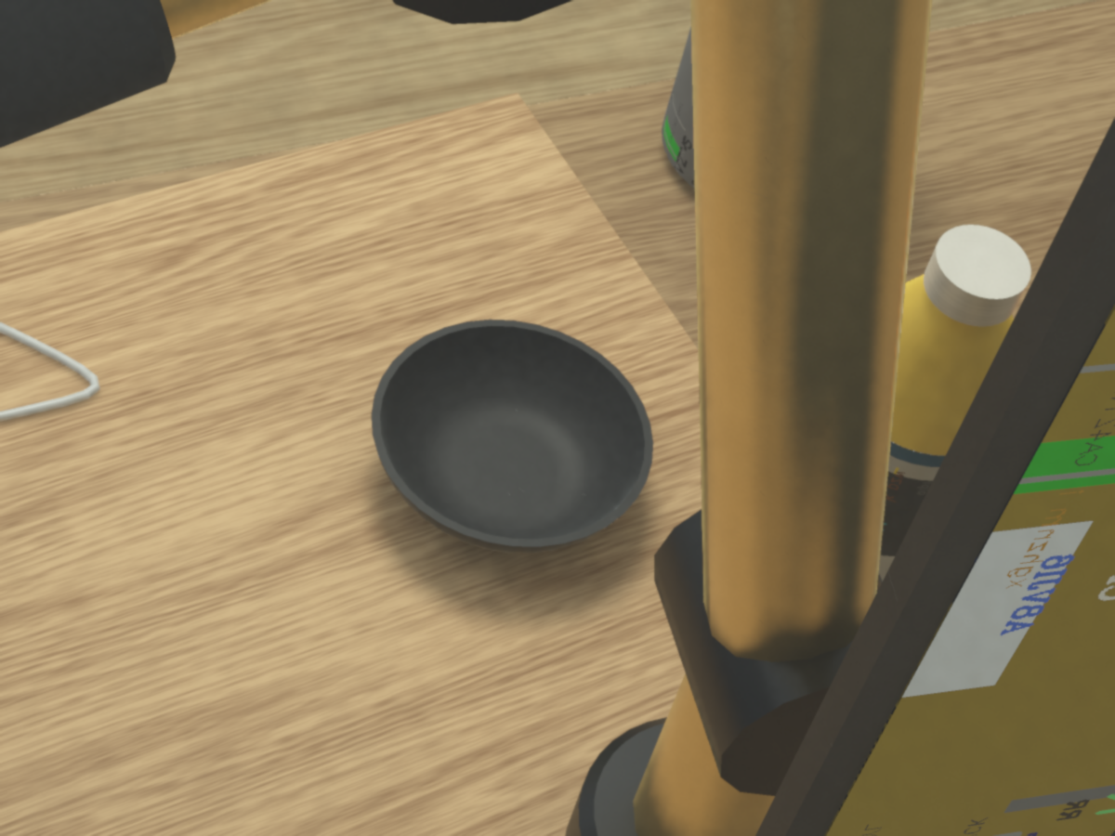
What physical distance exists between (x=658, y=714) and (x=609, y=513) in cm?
7.1

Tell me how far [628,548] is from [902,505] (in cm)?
10.0

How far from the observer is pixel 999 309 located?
0.733 m

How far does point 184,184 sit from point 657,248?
0.180m

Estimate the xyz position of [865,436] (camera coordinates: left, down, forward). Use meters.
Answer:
(-0.069, 0.004, 0.543)

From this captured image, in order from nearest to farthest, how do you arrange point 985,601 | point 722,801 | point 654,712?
point 985,601 → point 722,801 → point 654,712

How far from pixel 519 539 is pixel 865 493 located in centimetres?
24.4

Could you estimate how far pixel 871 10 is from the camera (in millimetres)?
427

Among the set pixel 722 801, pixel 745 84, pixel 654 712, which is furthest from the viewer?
pixel 654 712

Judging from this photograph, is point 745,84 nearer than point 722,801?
Yes

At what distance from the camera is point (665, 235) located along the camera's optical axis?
928 millimetres

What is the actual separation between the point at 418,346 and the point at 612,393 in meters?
0.070

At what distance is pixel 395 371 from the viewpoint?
0.828 meters

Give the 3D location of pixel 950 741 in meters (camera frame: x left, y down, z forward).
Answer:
(-0.074, 0.061, 0.455)

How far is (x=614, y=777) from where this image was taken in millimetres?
735

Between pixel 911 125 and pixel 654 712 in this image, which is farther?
pixel 654 712

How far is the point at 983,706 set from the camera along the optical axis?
1.464ft

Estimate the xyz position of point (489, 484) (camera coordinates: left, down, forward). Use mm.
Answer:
(24, 23, 834)

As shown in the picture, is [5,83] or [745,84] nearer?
[5,83]

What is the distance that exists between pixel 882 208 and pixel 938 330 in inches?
10.75

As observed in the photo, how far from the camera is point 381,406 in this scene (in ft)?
2.681

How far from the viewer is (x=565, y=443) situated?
850 millimetres

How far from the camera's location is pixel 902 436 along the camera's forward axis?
2.501 ft
